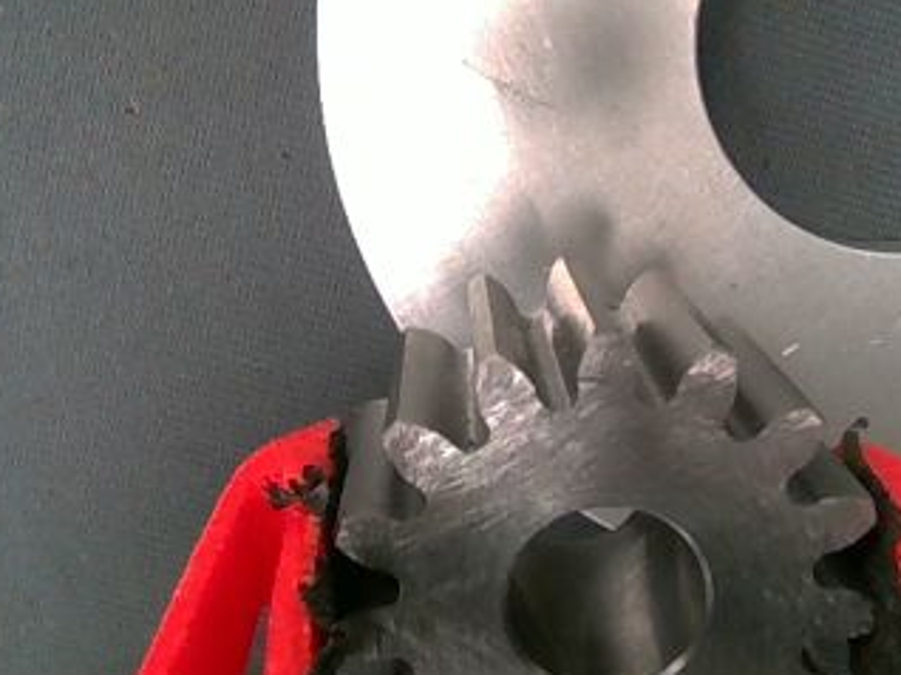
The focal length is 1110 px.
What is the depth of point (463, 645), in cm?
8.2
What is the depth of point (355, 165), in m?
0.129
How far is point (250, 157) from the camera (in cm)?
13.5
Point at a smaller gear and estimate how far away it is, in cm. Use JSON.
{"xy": [604, 503], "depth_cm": 8.0}
